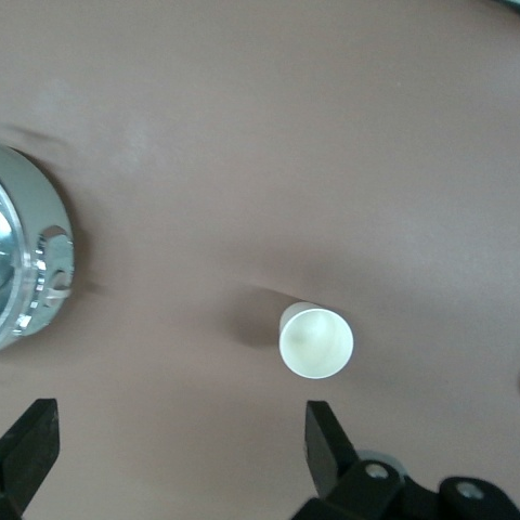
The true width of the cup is 7.6cm.
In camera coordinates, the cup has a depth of 46.9cm.
